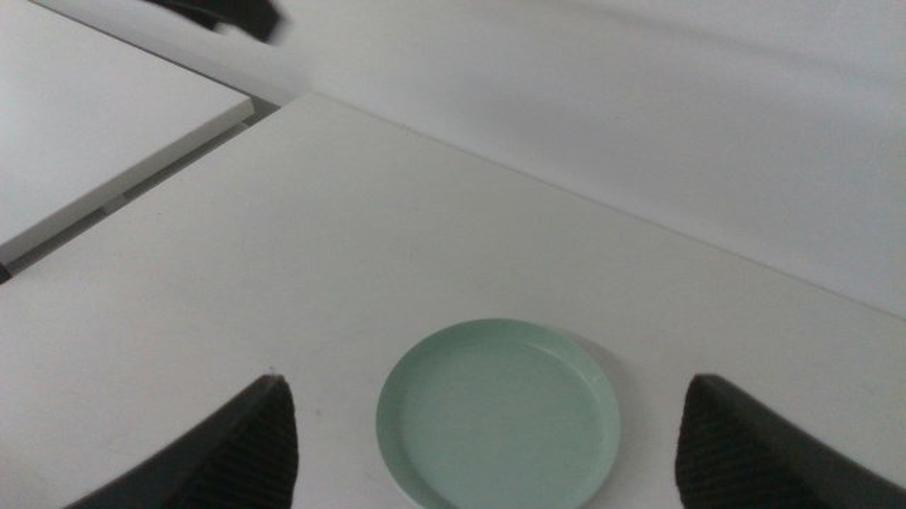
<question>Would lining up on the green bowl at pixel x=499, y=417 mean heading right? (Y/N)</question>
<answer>Y.</answer>
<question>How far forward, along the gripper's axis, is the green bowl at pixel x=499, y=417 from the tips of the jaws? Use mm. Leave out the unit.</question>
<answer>337</answer>
